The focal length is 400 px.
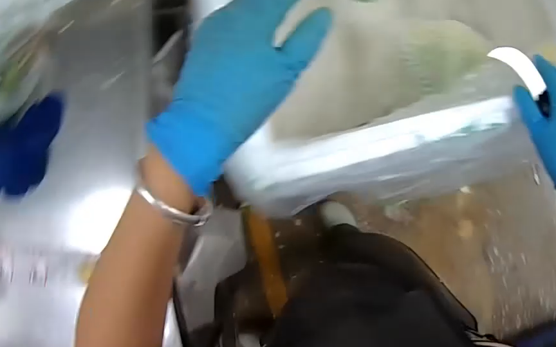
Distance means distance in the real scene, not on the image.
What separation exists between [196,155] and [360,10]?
53.2 cm

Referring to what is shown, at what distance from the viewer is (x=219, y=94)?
22.7 cm

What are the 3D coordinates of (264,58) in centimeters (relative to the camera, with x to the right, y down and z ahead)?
(-0.9, -6.8, 22.7)

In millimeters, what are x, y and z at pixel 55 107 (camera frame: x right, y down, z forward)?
(-435, -133, 673)

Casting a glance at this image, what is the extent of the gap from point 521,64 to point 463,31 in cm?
24.4

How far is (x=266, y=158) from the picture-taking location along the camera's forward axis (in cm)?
39.2

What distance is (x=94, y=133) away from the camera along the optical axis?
661 mm

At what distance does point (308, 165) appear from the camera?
39.5cm

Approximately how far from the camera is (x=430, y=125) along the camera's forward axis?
38.9 cm

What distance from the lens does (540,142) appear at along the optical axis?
354 millimetres

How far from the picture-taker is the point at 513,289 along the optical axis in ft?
4.647

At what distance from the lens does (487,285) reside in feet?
4.640

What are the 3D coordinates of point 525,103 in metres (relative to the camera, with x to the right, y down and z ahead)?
(0.268, -0.083, 0.370)

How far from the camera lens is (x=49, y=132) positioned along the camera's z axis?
674 mm
